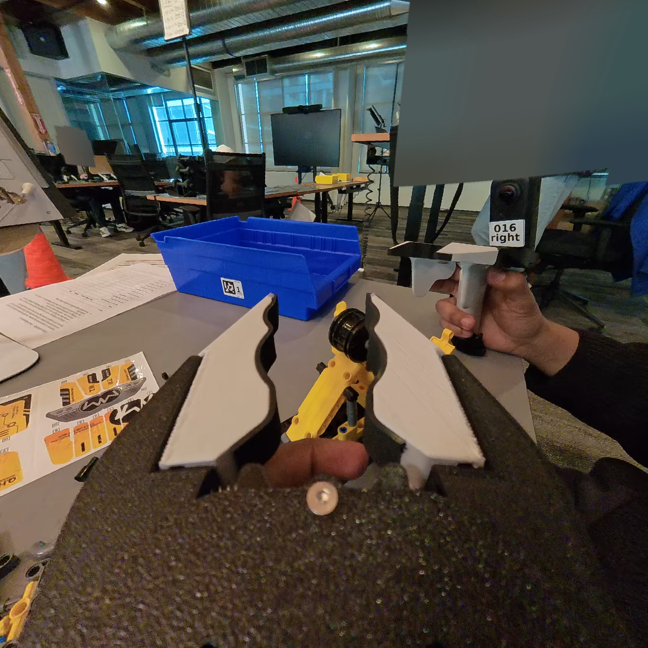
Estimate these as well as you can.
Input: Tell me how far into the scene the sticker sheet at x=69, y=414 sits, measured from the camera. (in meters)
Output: 0.250 m
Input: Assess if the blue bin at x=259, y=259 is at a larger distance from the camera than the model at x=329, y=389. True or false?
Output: true
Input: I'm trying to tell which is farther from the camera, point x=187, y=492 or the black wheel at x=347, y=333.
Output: the black wheel at x=347, y=333
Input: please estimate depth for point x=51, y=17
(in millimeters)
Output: 4587 mm
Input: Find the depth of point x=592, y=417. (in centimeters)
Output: 29.1 cm
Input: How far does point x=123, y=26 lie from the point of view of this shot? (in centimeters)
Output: 478.7 cm
